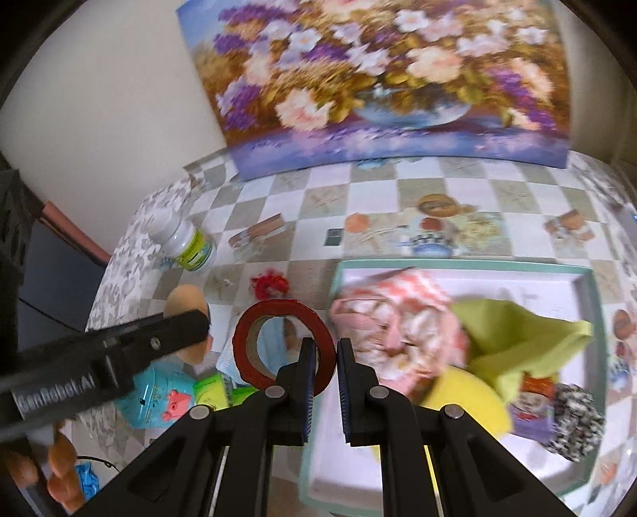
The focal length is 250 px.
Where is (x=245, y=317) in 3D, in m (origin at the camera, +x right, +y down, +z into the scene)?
(-0.041, 0.020, 0.125)

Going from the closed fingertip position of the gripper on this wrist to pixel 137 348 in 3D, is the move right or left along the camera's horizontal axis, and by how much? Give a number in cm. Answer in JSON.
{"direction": "left", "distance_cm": 7.8}

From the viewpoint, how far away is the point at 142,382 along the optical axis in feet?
0.589

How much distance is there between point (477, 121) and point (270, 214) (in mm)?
339

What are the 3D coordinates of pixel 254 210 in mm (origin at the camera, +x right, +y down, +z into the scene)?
(-107, -109, 363)

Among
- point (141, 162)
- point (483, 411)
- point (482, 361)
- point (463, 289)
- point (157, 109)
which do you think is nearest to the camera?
point (483, 411)

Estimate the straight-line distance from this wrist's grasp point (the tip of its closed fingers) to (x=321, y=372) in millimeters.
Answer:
16

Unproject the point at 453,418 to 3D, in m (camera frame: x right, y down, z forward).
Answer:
(0.042, 0.044, 0.061)

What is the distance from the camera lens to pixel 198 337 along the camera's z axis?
0.384ft

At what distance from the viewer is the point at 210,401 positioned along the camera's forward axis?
21.8 centimetres

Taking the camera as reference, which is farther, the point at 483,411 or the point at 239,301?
the point at 239,301

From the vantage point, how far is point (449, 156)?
0.294 metres

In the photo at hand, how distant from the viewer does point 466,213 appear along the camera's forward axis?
0.248m

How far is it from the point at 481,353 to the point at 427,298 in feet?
0.228

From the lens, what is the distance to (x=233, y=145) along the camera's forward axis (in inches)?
14.11

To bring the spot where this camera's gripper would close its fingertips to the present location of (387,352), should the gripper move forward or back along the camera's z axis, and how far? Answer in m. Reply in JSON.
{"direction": "forward", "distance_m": 0.036}

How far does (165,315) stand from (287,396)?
11.2 cm

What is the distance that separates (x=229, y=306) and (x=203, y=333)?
0.598ft

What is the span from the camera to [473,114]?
0.234 metres

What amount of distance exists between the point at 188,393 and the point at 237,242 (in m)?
0.220

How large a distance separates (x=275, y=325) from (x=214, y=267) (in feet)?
0.519

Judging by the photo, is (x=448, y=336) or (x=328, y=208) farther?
(x=328, y=208)

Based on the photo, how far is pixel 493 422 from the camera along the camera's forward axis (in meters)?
0.118

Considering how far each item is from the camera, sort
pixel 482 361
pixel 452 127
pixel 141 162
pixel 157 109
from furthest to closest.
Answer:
1. pixel 141 162
2. pixel 157 109
3. pixel 452 127
4. pixel 482 361

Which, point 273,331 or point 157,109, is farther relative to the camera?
point 157,109

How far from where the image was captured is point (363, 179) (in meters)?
0.321

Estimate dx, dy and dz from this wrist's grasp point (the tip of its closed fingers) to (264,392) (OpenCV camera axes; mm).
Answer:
(-21, 3, -52)
